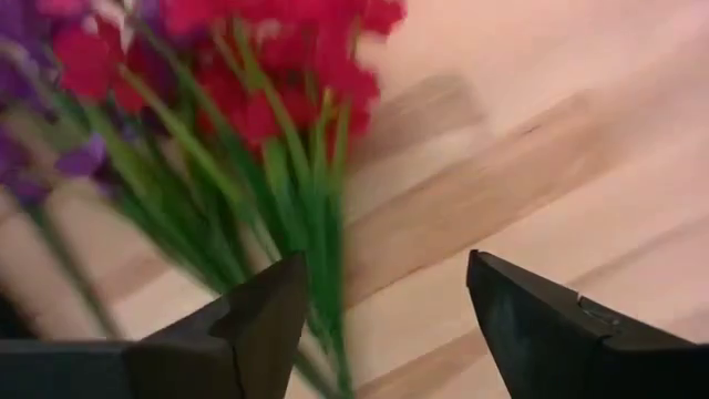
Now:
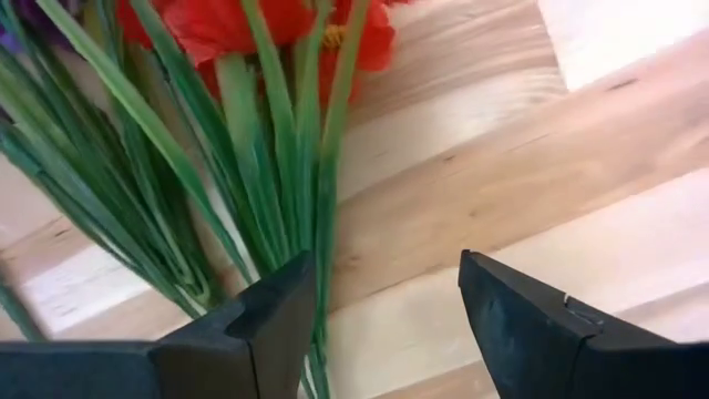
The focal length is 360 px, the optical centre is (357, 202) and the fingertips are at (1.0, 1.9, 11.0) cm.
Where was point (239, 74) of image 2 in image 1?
[275, 149]
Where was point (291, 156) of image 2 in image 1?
[313, 197]
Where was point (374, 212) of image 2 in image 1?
[371, 231]
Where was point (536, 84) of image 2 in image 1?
[473, 135]
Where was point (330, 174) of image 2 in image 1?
[337, 207]
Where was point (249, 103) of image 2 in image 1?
[281, 165]
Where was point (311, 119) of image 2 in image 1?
[321, 172]
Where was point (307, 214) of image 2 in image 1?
[326, 235]
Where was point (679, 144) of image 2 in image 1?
[572, 168]
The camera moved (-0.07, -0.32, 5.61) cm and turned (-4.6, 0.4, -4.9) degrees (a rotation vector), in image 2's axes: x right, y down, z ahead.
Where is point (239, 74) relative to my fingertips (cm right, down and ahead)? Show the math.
Same point in image 1: (275, 149)
Lens distortion: small
Without the rotation = (275, 149) rotated by (4.6, -0.4, 4.9) degrees = (277, 112)
Disparity in x = 277 - 239 = 38 px
Pixels from centre = 277 - 357 = -80 px
Depth = (focal length * move right - pixels from centre * move ahead) / disparity = (360 * (-0.07) - (-80) * 5.61) / 38 = (-25.2 - (-448.8)) / 38 = 423.6 / 38 = 11.1 cm
Right of the camera = (x - centre x) * depth / focal length = (239 - 357) * 11.1 / 360 = -3.6 cm
Down from the camera = (y - centre y) * depth / focal length = (74 - 202) * 11.1 / 360 = -3.9 cm
From the fingertips = (right, down, depth) - fingertips = (-3.6, -3.9, 11.1) - (1.0, 1.9, 11.0) = (-4.6, -5.8, 0.1) cm
Between the fingers? no
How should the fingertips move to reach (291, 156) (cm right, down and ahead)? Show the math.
Same point in image 1: (313, 197)
Lens distortion: small
Without the rotation = (313, 197) rotated by (4.6, -0.4, 4.9) degrees = (312, 164)
Disparity in x = 312 - 291 = 21 px
Pixels from centre = 312 - 357 = -45 px
Depth = (focal length * move right - pixels from centre * move ahead) / disparity = (360 * (-0.07) - (-45) * 5.61) / 21 = (-25.2 - (-252.45)) / 21 = 227.25 / 21 = 10.8 cm
Right of the camera = (x - centre x) * depth / focal length = (291 - 357) * 10.8 / 360 = -2.0 cm
Down from the camera = (y - centre y) * depth / focal length = (156 - 202) * 10.8 / 360 = -1.4 cm
From the fingertips = (right, down, depth) - fingertips = (-2.0, -1.4, 10.8) - (1.0, 1.9, 11.0) = (-3.0, -3.3, -0.2) cm
Between the fingers? no
